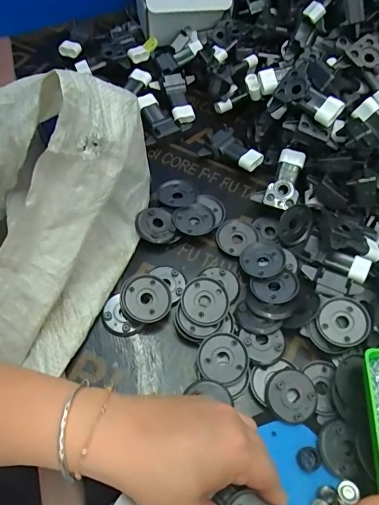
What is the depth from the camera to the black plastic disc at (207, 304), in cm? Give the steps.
Opposite edges: (204, 277), (204, 326)
Physical size parallel to the image plane ≈ 4.4 cm
Size in the image = 326 - 277 = 49 px
Focal length ≈ 400 px
Depth = focal length * physical size / size in the image = 400 * 4.4 / 49 = 35.9 cm
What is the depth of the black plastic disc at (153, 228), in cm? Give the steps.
Opposite edges: (135, 227), (175, 227)
Physical size parallel to the image plane ≈ 4.0 cm
Size in the image = 175 - 135 = 40 px
Depth = focal length * physical size / size in the image = 400 * 4.0 / 40 = 40.0 cm
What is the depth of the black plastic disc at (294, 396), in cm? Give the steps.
Opposite edges: (291, 369), (291, 424)
Physical size parallel to the image plane ≈ 4.4 cm
Size in the image = 424 - 369 = 55 px
Depth = focal length * physical size / size in the image = 400 * 4.4 / 55 = 32.0 cm
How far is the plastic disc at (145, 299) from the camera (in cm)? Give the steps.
Opposite edges: (119, 299), (171, 299)
Physical size parallel to the image plane ≈ 4.6 cm
Size in the image = 171 - 119 = 52 px
Depth = focal length * physical size / size in the image = 400 * 4.6 / 52 = 35.4 cm
